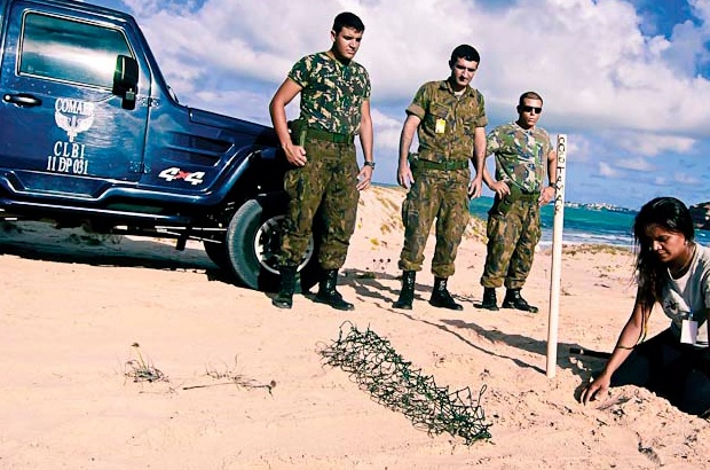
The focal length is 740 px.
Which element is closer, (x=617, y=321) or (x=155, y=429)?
(x=155, y=429)

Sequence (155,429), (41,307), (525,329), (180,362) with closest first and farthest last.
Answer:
(155,429) < (180,362) < (41,307) < (525,329)

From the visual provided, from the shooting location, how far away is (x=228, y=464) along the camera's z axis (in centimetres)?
275

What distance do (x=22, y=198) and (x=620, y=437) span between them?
4484 mm

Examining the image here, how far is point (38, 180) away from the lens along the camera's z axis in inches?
220

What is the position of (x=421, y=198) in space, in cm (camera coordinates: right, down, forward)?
(54, -29, 596)

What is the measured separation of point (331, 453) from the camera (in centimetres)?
292

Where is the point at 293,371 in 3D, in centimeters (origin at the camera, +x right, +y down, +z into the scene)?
(-32, 72, 389)

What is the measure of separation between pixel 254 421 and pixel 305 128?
2816mm

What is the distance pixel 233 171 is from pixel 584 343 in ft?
9.98

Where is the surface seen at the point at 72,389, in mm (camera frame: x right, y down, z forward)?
(-1265, 690, 3314)

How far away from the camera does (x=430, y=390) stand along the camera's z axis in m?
3.65

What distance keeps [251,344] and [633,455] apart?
2.19m

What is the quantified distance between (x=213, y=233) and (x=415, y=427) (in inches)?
136

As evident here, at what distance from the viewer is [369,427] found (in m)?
3.25

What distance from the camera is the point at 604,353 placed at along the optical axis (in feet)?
14.9

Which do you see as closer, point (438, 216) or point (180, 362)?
point (180, 362)

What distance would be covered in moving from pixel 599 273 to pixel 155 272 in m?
7.39

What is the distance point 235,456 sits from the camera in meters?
2.82

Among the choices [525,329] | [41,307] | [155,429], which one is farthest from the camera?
[525,329]

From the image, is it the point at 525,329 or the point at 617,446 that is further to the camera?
the point at 525,329

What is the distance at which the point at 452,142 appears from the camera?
5992 mm

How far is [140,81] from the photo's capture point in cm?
585
